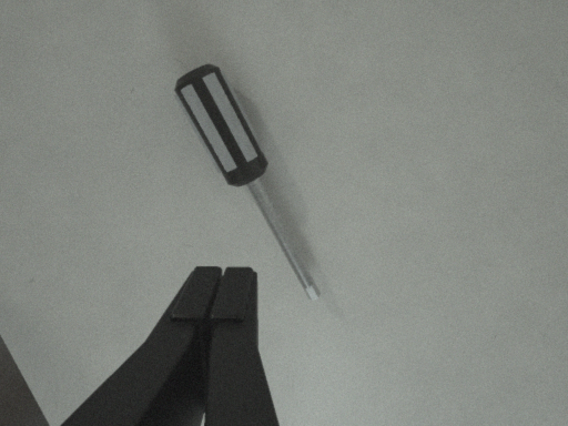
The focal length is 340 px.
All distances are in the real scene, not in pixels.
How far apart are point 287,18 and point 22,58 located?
130mm

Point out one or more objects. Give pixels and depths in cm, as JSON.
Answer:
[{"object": "screwdriver", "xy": [235, 150], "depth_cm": 15.8}]

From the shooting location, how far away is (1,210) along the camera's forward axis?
190 millimetres

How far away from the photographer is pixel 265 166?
0.549ft

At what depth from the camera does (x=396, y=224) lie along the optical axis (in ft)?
0.658

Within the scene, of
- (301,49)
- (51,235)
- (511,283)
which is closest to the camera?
(301,49)

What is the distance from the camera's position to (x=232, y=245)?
7.94 inches

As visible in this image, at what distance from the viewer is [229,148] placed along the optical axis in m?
0.157

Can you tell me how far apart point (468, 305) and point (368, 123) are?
14.0 cm

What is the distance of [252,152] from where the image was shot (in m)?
0.160

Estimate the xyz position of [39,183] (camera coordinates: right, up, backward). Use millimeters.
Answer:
(-135, 16, -185)

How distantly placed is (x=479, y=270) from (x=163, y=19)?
0.228 metres

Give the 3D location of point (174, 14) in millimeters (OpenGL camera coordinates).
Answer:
(-52, 94, -160)

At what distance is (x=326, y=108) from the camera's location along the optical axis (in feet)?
0.578

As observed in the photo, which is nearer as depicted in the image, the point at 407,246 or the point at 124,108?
the point at 124,108

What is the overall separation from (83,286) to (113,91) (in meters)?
0.120

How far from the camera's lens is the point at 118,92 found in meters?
0.170

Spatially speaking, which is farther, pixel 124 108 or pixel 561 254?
pixel 561 254
